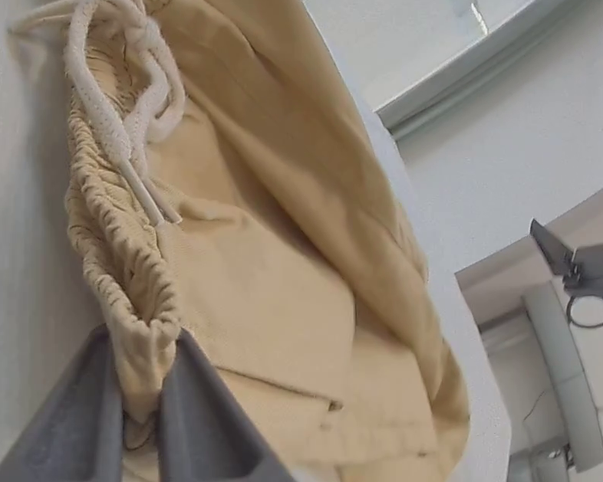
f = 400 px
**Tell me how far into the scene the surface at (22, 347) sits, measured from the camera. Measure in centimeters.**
Somewhere near 8.0cm.

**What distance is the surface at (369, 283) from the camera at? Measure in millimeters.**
Looks like 235mm.

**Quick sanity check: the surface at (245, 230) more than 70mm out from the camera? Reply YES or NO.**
YES.

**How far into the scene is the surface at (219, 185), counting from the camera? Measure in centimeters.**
I'd say 16.6cm.

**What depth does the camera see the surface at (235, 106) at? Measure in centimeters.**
Looks like 17.5cm.

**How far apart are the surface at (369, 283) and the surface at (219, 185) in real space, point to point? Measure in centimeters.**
10.9cm

